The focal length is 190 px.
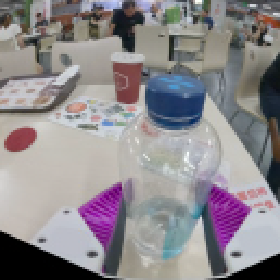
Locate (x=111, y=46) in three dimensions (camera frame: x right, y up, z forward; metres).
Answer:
(-0.139, 0.415, 0.781)

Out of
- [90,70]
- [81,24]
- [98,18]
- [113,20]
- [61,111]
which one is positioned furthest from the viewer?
[98,18]

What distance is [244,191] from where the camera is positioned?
0.889 ft

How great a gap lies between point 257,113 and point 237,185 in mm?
1001

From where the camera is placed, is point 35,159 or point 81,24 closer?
point 35,159

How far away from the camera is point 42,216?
23.9 cm

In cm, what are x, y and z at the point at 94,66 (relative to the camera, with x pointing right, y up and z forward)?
(-21.6, 32.6, 80.1)

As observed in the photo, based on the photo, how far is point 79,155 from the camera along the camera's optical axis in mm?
350

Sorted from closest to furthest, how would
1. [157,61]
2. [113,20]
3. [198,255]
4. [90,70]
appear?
[198,255] < [90,70] < [157,61] < [113,20]

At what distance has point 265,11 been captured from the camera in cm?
496.8

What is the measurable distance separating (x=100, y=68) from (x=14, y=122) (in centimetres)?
50.0

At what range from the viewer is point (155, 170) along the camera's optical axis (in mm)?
85

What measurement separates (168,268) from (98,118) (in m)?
0.361

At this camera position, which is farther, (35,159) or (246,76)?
(246,76)

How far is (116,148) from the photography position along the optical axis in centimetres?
36.7

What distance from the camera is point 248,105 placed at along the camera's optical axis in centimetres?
114.3

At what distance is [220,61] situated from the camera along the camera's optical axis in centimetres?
173.7

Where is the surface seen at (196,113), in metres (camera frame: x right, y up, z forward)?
(0.025, 0.012, 0.083)

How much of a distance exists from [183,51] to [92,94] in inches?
88.56

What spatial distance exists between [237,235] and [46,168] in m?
0.328

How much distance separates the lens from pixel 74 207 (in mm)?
261

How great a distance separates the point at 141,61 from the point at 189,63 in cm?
169.1

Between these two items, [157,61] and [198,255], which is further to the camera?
[157,61]
